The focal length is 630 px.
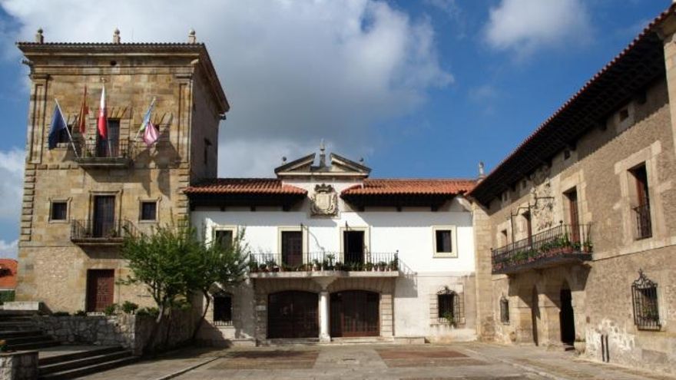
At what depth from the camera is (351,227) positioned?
2609 centimetres

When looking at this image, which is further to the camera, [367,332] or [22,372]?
[367,332]

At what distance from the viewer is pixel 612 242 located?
15.2m

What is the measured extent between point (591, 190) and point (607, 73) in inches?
149

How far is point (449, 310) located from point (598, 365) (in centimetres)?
1095

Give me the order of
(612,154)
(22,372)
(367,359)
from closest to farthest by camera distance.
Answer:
1. (22,372)
2. (612,154)
3. (367,359)

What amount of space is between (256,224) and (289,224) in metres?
1.33

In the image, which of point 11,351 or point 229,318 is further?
point 229,318

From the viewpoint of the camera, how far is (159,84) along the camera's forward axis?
84.9ft

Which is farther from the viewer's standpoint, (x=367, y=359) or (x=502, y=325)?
(x=502, y=325)

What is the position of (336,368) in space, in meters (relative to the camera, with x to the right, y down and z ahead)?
(-0.03, 4.61, 16.30)

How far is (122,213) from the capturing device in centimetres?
2492

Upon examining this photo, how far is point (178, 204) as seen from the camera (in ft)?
82.9

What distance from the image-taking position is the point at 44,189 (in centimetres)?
2495

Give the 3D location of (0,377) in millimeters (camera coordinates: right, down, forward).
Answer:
(-6657, 3696, 12422)

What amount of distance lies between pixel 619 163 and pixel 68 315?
16180 millimetres

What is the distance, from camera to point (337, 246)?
25938 millimetres

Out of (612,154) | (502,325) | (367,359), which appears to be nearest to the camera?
(612,154)

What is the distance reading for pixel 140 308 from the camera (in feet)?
76.3

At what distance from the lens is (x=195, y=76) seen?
86.2 feet

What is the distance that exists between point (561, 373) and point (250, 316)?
552 inches

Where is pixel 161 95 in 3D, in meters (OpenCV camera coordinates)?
(-7.23, -3.87, 25.83)

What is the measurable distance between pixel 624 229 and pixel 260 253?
14967 millimetres
